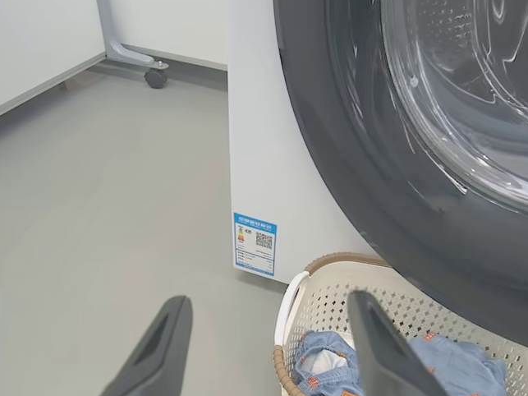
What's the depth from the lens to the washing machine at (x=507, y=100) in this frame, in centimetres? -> 38.2
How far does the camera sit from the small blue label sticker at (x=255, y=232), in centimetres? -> 57.1
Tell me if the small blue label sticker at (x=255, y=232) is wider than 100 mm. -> nope
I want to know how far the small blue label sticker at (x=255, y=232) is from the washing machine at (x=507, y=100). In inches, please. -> 13.1
